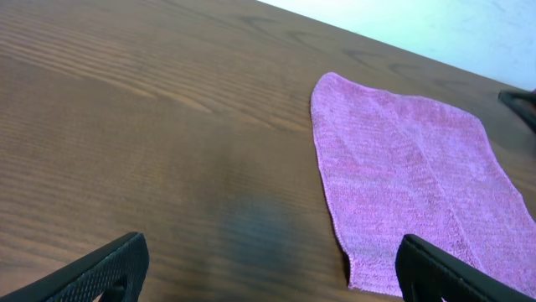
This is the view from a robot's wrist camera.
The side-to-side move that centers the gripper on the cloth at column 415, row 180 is 17.3 cm to the right.
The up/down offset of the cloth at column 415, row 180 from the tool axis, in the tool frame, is 10.0 cm down.
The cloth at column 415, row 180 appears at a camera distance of 32.1 cm.
